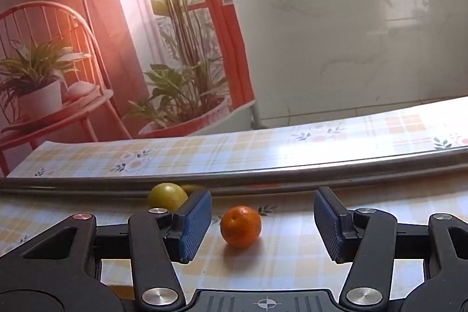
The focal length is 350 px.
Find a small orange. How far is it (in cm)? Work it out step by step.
Position in the image: (241, 222)
Endpoints: (240, 205), (240, 248)
Apparent span = 248 - 205 = 43 px
Actual span ≈ 4.0 cm
Depth = focal length × actual span / apparent span = 350 × 4.0 / 43 = 32.6 cm
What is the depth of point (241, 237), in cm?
29.8
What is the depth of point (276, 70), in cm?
148.3
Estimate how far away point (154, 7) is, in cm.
102.1
